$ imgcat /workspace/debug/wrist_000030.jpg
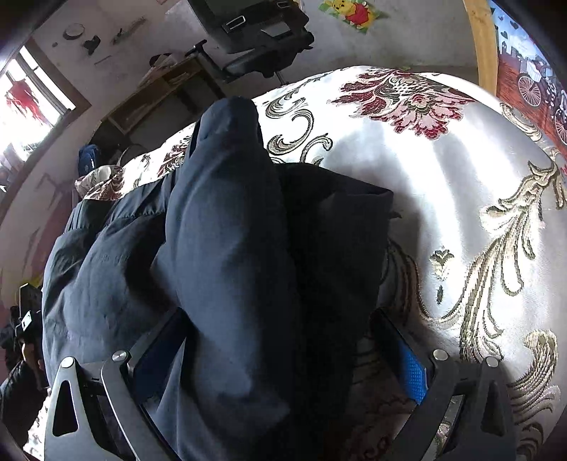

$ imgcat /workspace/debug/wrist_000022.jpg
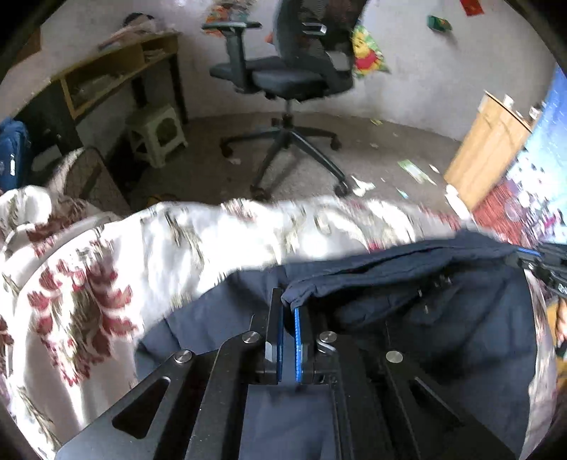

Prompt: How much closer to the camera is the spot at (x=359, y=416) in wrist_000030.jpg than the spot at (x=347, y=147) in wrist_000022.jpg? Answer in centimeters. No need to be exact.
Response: 111 cm

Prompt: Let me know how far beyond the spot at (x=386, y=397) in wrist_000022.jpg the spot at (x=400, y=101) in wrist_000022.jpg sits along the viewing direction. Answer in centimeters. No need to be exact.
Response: approximately 131 cm

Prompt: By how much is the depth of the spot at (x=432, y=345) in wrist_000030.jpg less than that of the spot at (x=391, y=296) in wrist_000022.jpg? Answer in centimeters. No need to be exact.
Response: 7 cm

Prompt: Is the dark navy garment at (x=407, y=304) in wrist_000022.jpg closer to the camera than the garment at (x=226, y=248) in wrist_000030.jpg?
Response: no

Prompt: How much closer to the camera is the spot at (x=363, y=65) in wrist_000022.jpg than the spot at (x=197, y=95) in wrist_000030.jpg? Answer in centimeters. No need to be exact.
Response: 35 cm

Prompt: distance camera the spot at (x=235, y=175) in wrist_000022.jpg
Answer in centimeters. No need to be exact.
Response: approximately 96 cm

